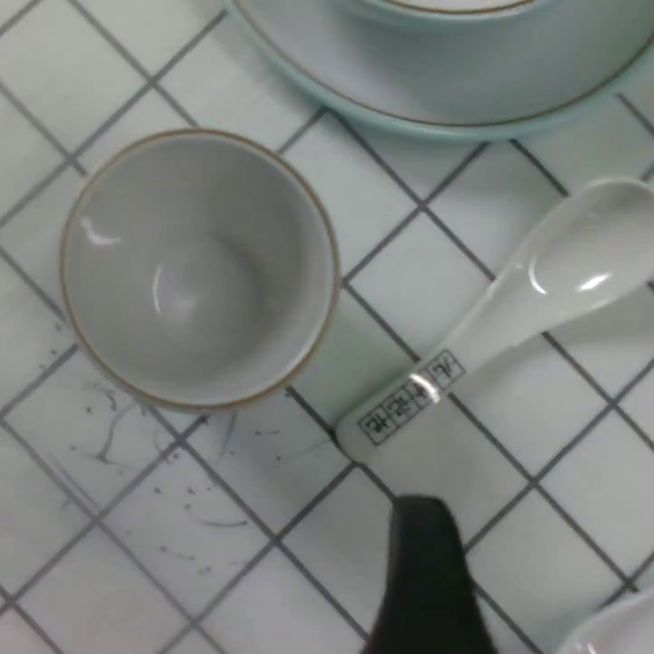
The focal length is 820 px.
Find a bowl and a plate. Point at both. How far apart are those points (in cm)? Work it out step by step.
Bowl: pixel (200, 260), depth ≈ 29.2 cm
Plate: pixel (479, 83), depth ≈ 29.5 cm
Offset across the image ≈ 11.8 cm
Depth offset = 29.5 - 29.2 = 0.3 cm
Straight-line distance = sqrt(offset across the image^2 + depth offset^2) = sqrt(11.8^2 + 0.3^2) = 11.8 cm
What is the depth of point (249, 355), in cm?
27.4
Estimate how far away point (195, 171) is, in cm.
23.4
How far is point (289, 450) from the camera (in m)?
0.29
